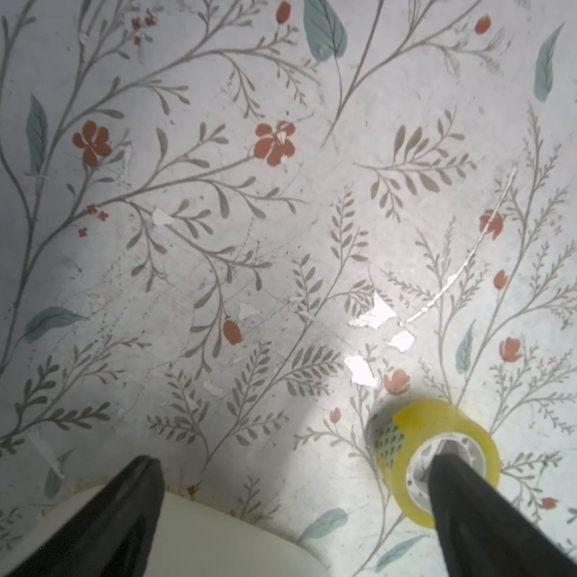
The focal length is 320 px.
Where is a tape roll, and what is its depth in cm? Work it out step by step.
Position in the image: (422, 429)
Endpoints: (386, 482), (477, 423)
Size in pixels = √((477 - 386)² + (482 - 423)²) = 108 px
Physical size ≈ 4.5 cm
Depth = focal length × physical size / size in pixels = 320 × 4.5 / 108 = 13.3 cm
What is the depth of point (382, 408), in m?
0.152
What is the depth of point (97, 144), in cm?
13.4
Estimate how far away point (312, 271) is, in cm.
14.5
